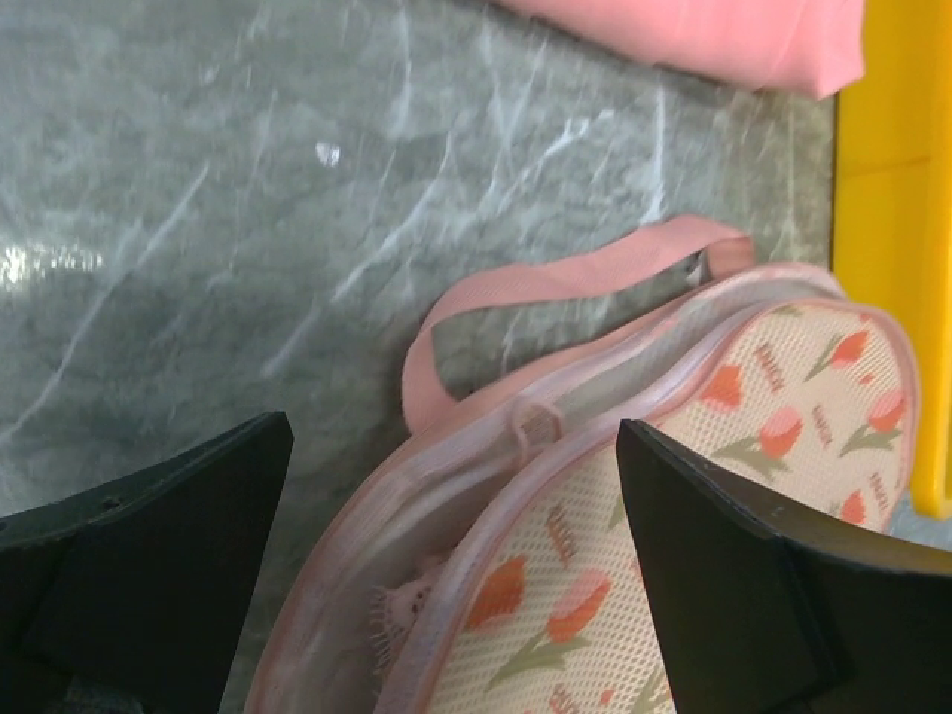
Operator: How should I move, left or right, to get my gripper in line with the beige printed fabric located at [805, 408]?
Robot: right
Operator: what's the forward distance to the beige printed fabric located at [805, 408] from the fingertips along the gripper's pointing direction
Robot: approx. 5.8 cm
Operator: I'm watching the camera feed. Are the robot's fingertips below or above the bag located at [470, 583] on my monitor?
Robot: above
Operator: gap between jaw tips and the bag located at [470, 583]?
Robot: approx. 3.8 cm
